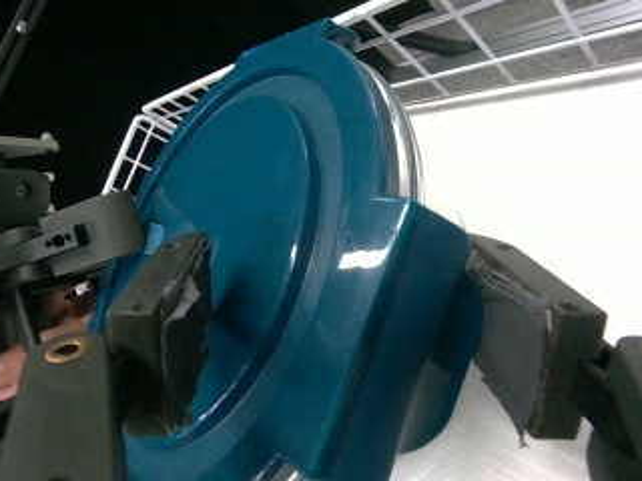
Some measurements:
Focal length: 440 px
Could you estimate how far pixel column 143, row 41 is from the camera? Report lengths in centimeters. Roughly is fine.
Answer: Approximately 111 centimeters.
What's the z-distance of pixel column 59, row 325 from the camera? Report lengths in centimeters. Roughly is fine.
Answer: 22 centimeters or so.
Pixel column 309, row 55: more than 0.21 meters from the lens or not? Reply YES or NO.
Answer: NO.
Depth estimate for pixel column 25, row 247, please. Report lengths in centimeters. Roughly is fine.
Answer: Depth: 16 centimeters.
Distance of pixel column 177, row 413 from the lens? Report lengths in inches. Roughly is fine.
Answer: Somewhere near 3 inches.
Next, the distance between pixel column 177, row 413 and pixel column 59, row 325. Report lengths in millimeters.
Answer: They're about 186 millimeters apart.
